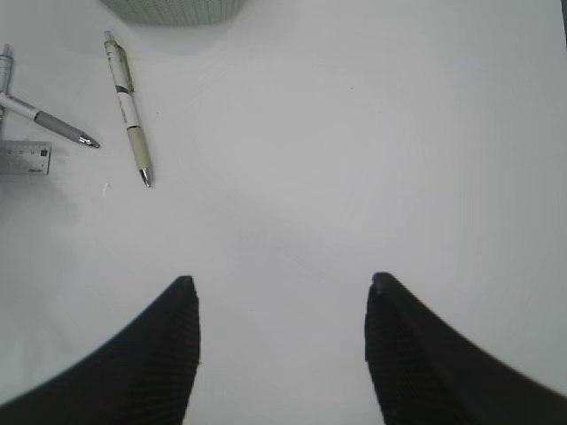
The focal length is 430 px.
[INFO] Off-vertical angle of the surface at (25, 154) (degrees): 90°
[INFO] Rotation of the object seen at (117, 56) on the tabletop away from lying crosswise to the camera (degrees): 74°
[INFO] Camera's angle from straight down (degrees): 6°
